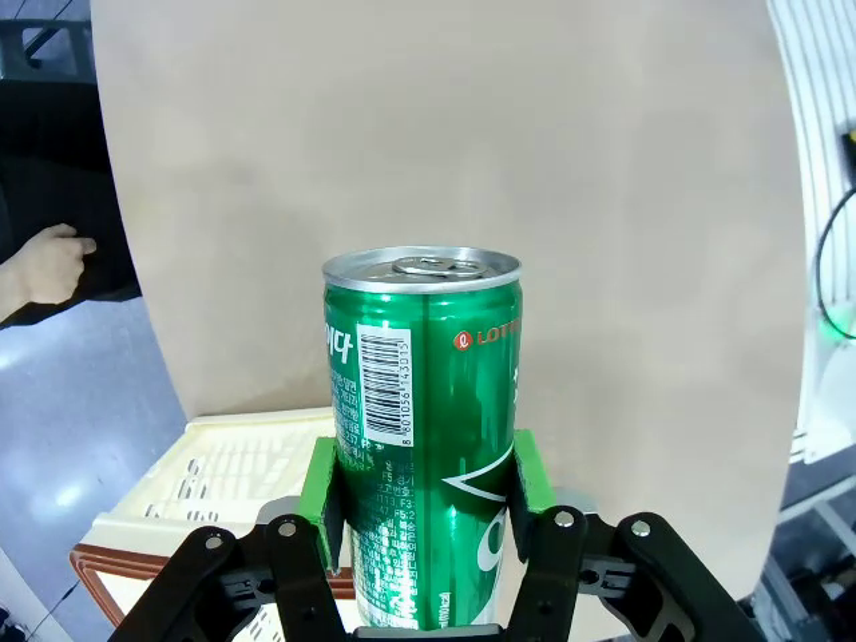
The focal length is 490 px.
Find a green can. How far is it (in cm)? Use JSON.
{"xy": [423, 320], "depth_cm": 10.5}
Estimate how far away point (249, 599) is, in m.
0.10
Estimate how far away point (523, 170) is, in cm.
34.0
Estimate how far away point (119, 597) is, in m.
0.26
